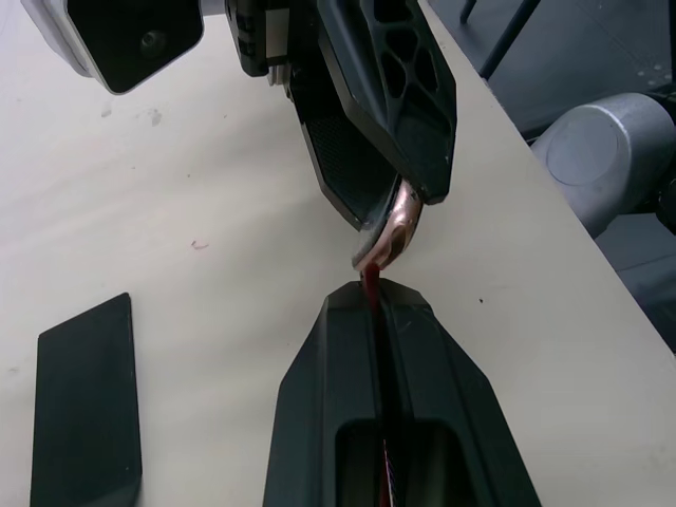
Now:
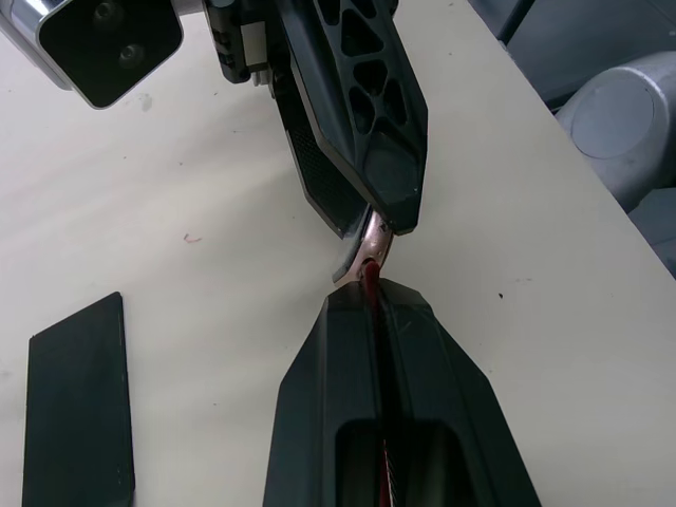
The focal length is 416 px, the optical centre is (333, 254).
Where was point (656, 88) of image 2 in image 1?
[619, 124]
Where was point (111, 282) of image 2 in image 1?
[119, 284]
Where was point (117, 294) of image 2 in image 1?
[126, 294]
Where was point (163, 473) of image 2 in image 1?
[171, 460]
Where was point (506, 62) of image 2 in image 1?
[488, 98]
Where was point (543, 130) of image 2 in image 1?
[519, 158]
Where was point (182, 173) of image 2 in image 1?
[189, 185]
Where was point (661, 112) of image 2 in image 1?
[624, 146]
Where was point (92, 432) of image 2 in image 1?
[101, 423]
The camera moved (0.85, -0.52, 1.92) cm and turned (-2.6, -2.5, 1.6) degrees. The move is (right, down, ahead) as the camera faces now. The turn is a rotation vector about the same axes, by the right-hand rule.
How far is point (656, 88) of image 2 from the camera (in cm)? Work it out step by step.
Match in image 1: (619, 124)
Lens distortion: too large to triangulate
Depth by eye: about 29.0 cm
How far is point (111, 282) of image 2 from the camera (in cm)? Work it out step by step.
Match in image 1: (119, 284)
Lens distortion: small
Without the rotation = (119, 284) rotated by (2.6, 2.5, -1.6) degrees = (143, 270)
Parallax in x = 143 - 111 = 32 px
Pixels from centre = 143 - 333 = -190 px
Depth = (focal length * move right - pixels from centre * move ahead) / parallax = (416 * 0.85 - (-190) * 1.92) / 32 = (353.6 - (-364.8)) / 32 = 718.4 / 32 = 22.4 cm
